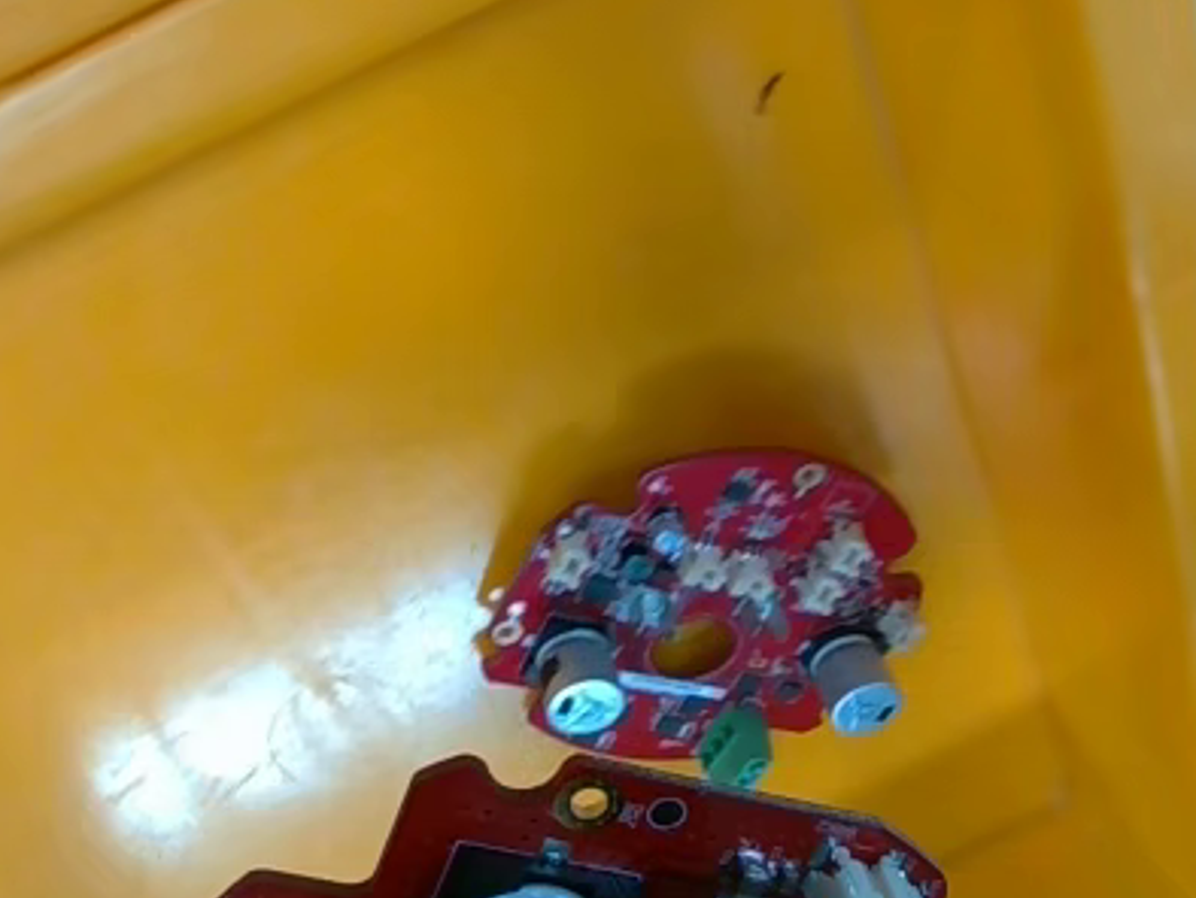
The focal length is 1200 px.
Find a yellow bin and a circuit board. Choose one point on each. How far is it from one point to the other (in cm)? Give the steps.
Yellow bin: pixel (186, 438), depth: about 21.9 cm
Circuit board: pixel (705, 587), depth: about 23.8 cm
Offset across the image: about 10.2 cm
Depth offset = 23.8 - 21.9 = 1.9 cm
Total distance = sqrt(offset across the image^2 + depth offset^2) = sqrt(10.2^2 + 1.9^2) = 10.4 cm
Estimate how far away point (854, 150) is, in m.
0.223
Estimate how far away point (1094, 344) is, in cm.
18.9
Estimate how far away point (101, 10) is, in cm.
12.5
